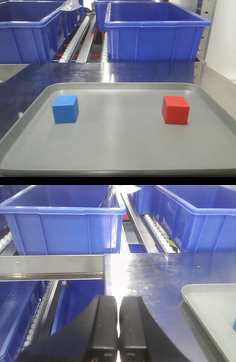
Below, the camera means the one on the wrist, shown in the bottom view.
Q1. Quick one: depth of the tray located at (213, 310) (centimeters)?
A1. 33.0 centimeters

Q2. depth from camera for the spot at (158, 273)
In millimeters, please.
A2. 474 millimeters

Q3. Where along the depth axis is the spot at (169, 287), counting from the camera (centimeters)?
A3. 41.0 centimeters

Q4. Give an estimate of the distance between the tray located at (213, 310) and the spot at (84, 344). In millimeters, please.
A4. 329 millimeters

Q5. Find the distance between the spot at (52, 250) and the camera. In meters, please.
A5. 0.569 meters

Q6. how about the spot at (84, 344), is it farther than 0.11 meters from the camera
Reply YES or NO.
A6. NO

